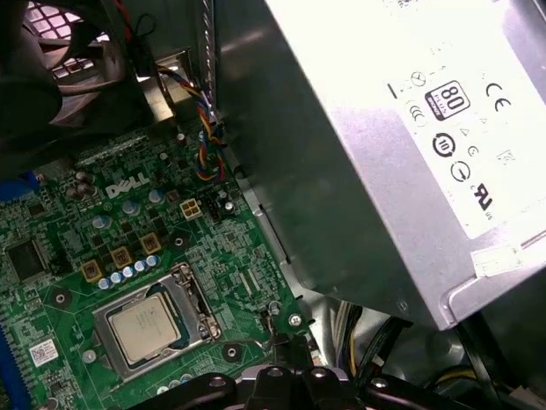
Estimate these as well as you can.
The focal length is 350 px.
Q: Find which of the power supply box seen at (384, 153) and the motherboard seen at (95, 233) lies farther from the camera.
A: motherboard
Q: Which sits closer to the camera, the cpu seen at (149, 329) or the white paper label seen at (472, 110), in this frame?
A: white paper label
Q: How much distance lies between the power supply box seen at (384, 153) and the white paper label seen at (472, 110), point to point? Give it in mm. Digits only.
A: 30
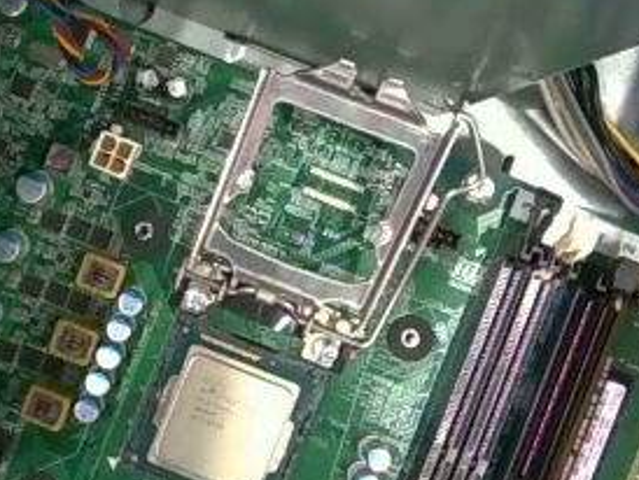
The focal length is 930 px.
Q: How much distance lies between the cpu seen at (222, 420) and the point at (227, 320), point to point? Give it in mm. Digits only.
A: 25
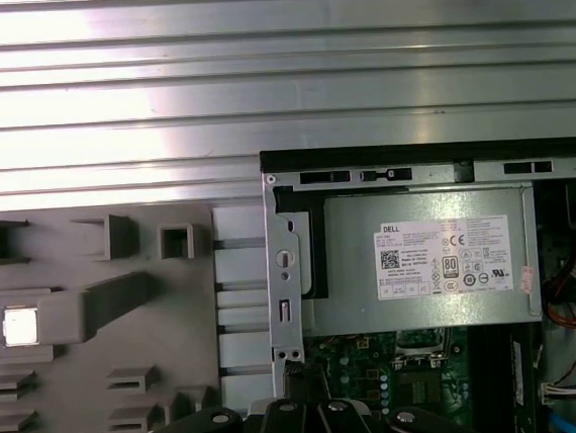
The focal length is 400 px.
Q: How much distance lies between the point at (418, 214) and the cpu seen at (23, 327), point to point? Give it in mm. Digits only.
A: 348
